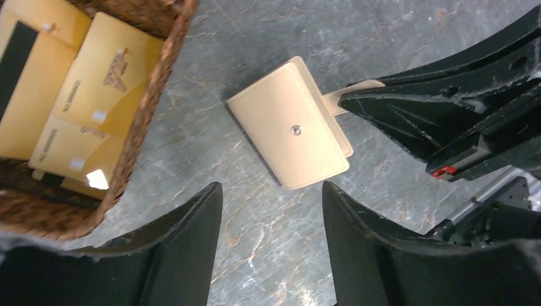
From this vantage point, how far off is point (330,41)?
1: 0.46 m
2: 0.30 m
2
From where the camera sits, does point (482,136) lie nearer than point (87,183)?
1: Yes
2: No
1
How far do you reckon point (120,53) is from point (482,136)?
1: 0.25 m
2: 0.09 m
3: 0.15 m
1
Find the real distance, not the image one, between point (48,167) and point (330,41).
1: 0.28 m
2: 0.19 m
1
How far from the camera would you say point (48,167) is?
1: 0.05 m
2: 0.20 m
3: 0.08 m
4: 0.12 m
2
What depth would a depth sensor at the camera report for point (120,53)?
1: 0.21 m
2: 0.11 m
1
closer one? point (374,154) / point (252,293)
1: point (374,154)
2: point (252,293)
2
how far between point (252,293) and point (374,154)
1: 0.14 m
2: 0.21 m
2
